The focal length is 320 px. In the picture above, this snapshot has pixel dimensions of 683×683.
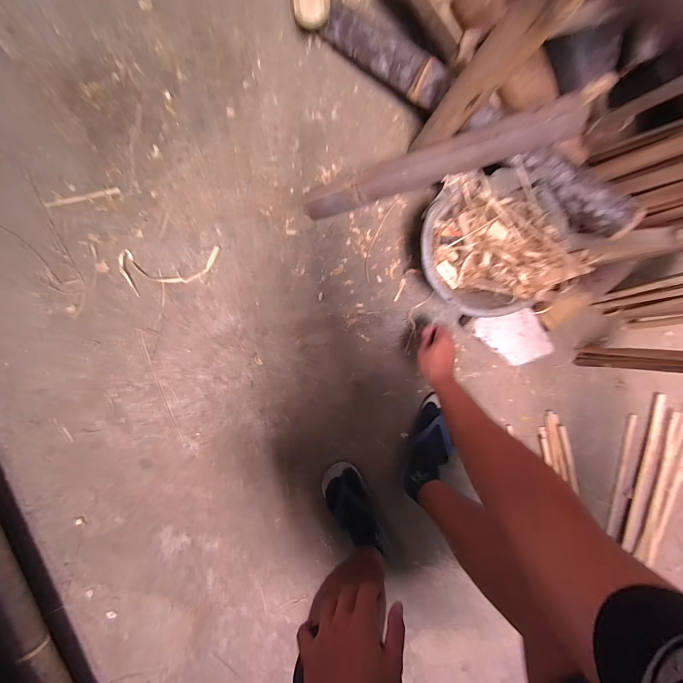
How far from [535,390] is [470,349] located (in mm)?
197

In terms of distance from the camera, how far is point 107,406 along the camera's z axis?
820 millimetres

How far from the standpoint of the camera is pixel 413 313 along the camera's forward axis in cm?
78.2

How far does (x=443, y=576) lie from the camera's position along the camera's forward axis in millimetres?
933

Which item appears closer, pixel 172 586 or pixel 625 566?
pixel 625 566

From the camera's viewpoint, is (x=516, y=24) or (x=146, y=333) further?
(x=146, y=333)

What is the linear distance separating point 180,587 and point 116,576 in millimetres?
185

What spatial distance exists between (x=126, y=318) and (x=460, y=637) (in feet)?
4.347

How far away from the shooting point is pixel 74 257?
0.775 m

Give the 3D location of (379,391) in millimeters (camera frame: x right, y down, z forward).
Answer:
(97, 127, 822)

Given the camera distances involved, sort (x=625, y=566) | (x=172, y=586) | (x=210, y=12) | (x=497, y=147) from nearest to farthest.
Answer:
1. (x=625, y=566)
2. (x=497, y=147)
3. (x=210, y=12)
4. (x=172, y=586)

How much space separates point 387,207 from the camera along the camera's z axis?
73.8cm

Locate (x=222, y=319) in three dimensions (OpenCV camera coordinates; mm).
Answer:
(-292, -53, 782)

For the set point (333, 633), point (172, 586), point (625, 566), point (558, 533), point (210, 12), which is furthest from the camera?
point (172, 586)

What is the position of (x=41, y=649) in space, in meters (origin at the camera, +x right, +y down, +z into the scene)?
(-0.747, 0.768, 0.795)

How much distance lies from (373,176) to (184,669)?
143.5 centimetres

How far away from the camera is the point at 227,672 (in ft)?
3.102

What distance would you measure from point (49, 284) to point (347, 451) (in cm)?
84.4

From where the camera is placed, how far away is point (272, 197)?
28.72 inches

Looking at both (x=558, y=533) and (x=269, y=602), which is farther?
(x=269, y=602)

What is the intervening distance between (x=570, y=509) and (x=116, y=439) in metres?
0.946

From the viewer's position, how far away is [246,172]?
28.16 inches

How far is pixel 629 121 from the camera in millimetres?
606
